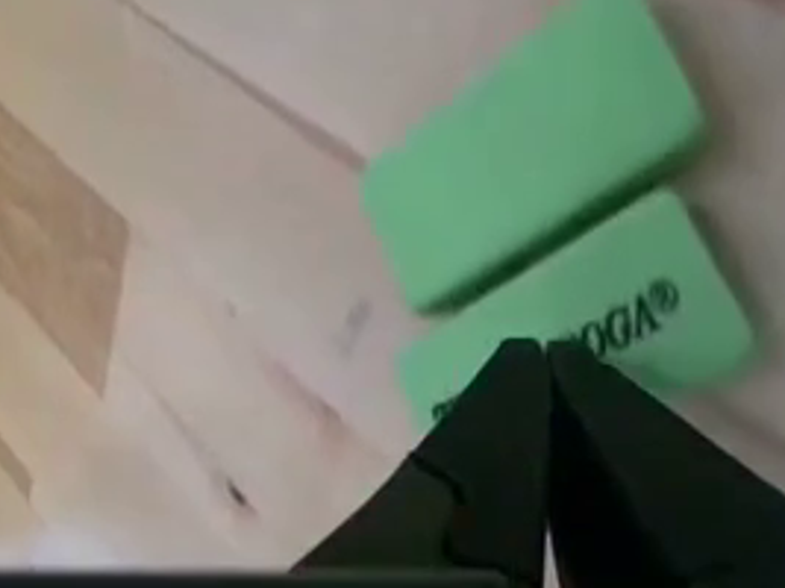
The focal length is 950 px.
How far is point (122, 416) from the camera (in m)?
0.21
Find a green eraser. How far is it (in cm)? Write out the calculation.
Pixel: (565, 127)
Endpoints: (481, 76), (574, 226)
Size in pixels = sqrt((574 - 481)^2 + (226 - 76)^2) = 176 px
Physical size: about 2.2 cm
Depth = focal length * physical size / size in pixels = 950 * 2.2 / 176 = 11.9 cm
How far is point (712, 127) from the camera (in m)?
0.11
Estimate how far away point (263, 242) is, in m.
0.17
